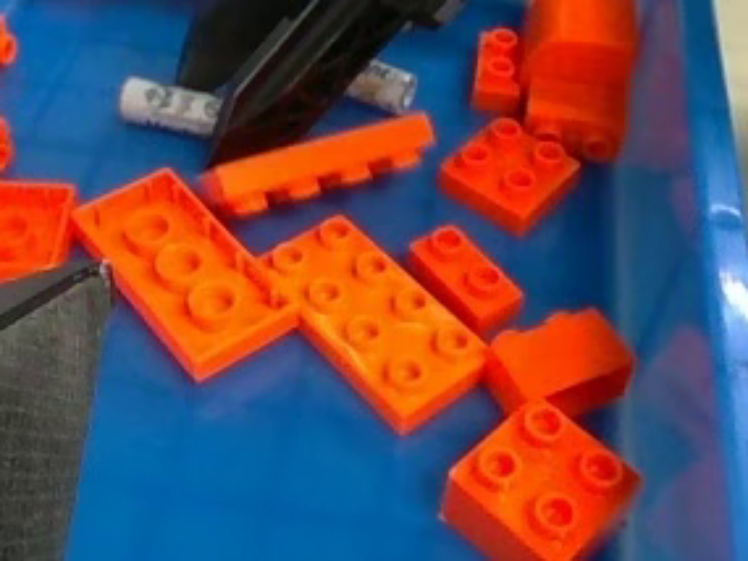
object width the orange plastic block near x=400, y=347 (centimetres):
2.8
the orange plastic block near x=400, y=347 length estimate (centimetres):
5.8
